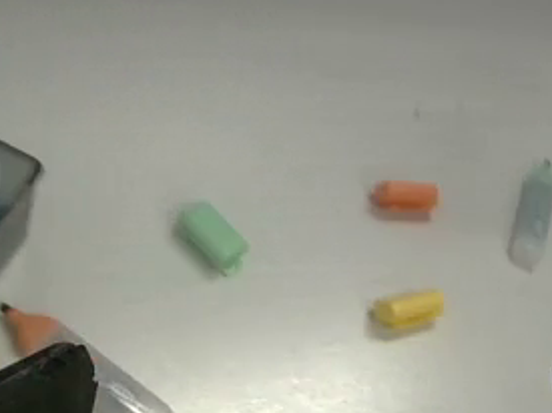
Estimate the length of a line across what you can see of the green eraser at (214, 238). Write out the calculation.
Physical span ≈ 4.5 cm
Edge pixels: (184, 208), (240, 263)
Span in the image = √((240 - 184)² + (263 - 208)²) = 78 px
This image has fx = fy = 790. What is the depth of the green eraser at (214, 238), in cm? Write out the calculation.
Depth = focal length · physical span / span in the image = 790 · 4.5 / 78 = 45.6 cm
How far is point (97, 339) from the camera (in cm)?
41.3
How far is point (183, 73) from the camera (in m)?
0.524
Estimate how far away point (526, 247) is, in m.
0.560
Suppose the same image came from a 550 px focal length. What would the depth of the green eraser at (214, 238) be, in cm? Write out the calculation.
Depth = focal length · physical span / span in the image = 550 · 4.5 / 78 = 31.7 cm
